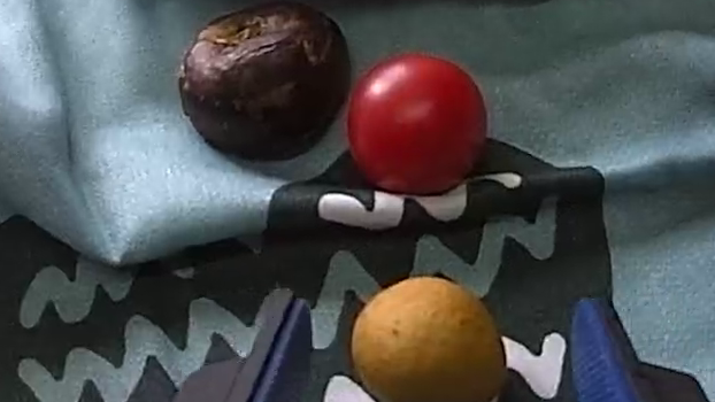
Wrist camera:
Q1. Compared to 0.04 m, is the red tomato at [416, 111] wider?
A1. No

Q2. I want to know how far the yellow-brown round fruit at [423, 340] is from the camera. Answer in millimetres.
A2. 116

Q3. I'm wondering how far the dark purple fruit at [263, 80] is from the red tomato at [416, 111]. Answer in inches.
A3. 1.4

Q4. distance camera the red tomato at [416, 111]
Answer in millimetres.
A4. 145

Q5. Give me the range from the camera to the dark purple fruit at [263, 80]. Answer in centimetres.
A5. 15.2

